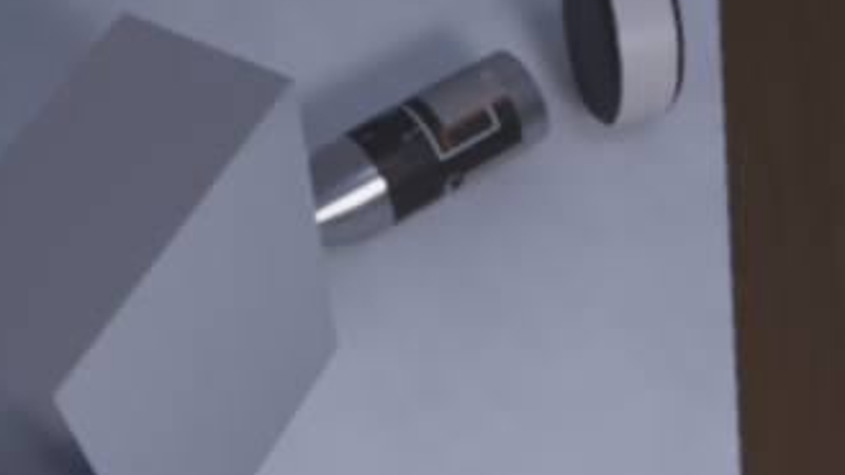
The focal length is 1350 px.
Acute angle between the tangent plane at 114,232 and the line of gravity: 90 degrees
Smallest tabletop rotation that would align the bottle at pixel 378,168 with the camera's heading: 58 degrees
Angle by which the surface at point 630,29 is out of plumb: 48 degrees
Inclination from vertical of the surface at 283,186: 0 degrees
